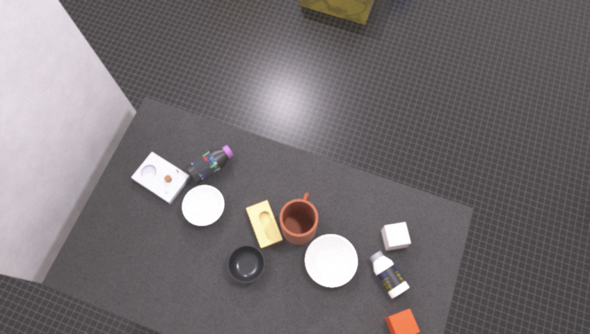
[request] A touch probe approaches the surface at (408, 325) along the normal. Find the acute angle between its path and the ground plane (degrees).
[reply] about 90 deg
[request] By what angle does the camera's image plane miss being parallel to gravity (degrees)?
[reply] about 69 deg
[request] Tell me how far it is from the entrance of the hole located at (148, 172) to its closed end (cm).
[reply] about 1 cm
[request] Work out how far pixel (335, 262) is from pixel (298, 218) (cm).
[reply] about 13 cm
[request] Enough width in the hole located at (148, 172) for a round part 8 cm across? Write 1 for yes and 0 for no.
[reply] 0
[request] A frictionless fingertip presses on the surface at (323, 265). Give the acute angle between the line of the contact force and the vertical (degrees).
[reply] about 0 deg
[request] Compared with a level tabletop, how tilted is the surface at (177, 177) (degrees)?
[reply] about 0 deg
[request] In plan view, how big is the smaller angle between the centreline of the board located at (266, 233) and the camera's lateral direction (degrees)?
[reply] about 68 deg
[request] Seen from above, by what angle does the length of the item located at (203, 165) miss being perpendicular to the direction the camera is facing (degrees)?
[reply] about 36 deg
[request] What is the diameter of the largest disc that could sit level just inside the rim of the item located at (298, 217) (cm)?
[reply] about 7 cm
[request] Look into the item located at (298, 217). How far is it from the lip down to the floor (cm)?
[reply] about 9 cm
